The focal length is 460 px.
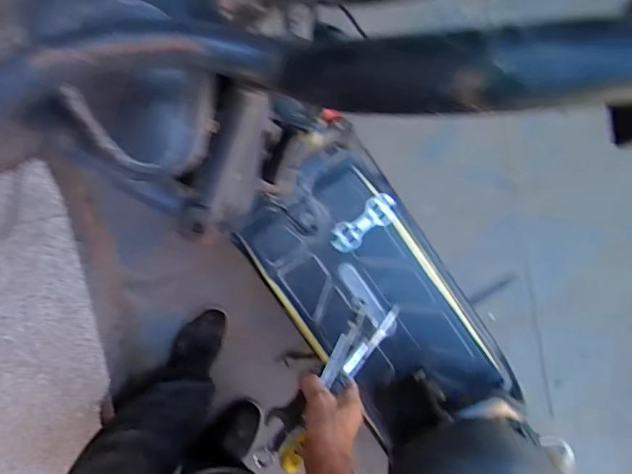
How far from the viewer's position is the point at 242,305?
3.514 ft

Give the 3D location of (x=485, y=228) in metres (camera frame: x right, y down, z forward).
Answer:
(0.462, -0.023, 1.247)

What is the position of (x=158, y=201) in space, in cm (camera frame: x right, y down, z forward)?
(-9.8, -2.2, 28.7)

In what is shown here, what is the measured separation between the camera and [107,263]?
3.321 ft

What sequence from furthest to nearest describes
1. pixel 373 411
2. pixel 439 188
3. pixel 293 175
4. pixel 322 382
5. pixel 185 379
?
pixel 439 188
pixel 185 379
pixel 373 411
pixel 293 175
pixel 322 382

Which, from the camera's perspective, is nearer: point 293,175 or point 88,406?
point 293,175

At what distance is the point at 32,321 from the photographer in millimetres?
868

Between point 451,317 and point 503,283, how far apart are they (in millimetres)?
397

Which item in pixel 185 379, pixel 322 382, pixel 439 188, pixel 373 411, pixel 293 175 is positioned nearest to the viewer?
pixel 322 382

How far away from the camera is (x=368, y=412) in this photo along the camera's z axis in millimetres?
850

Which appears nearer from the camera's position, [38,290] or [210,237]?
[38,290]

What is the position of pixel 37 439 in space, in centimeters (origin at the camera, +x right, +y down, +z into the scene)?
(-54.4, 39.6, 89.7)

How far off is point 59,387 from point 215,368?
1.042 feet

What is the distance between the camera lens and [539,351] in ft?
3.971

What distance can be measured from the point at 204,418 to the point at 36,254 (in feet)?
1.628

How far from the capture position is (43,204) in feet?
2.788

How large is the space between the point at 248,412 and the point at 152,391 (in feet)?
0.751

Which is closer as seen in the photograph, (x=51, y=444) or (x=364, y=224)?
(x=364, y=224)

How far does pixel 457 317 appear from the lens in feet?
2.723

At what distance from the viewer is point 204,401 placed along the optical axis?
0.985m

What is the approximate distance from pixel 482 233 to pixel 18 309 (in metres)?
1.097

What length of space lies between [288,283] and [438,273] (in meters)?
0.271

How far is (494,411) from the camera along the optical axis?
681mm
